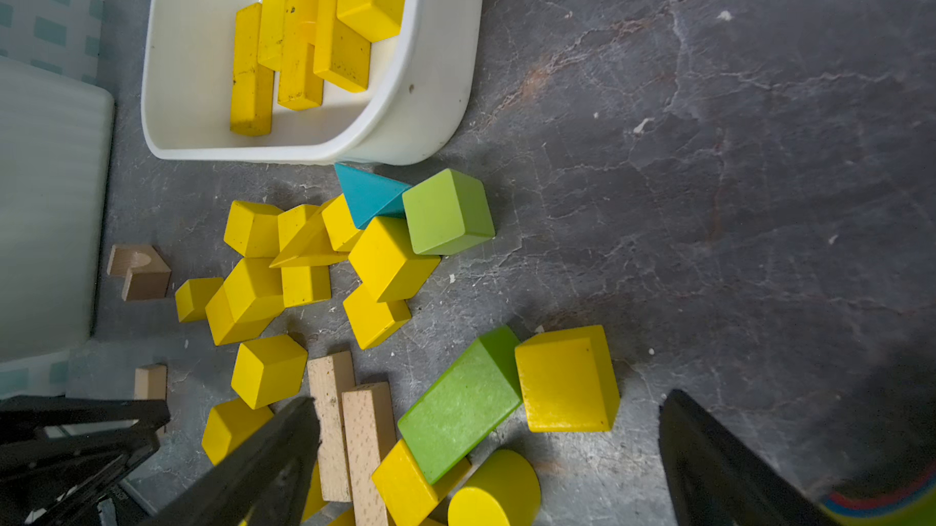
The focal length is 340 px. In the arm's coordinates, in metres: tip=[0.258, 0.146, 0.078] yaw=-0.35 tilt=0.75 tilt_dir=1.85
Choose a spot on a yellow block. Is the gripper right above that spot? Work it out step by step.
Yellow block: pixel (567, 381)
Spot straight below the gripper: (535, 384)
Offset right in the image ~ 0.012 m
Offset up in the image ~ 0.002 m
Image right, in the arm's axes = (cos(yaw), sin(yaw)) = (cos(-0.35), sin(-0.35)) = (0.939, -0.343)
Image up, in the arm's axes = (-sin(yaw), cos(yaw)) = (0.343, 0.939)
Move = offset right * image right + offset up * image up = 0.012 * (0.939, -0.343) + 0.002 * (0.343, 0.939) = (0.012, -0.002) m
Target = tip + move = (0.258, 0.146) + (0.012, -0.002) = (0.270, 0.144) m
Length of the move = sqrt(0.012**2 + (-0.002)**2) = 0.012 m
Lined up (within 0.02 m)? 0.012 < 0.02, so yes
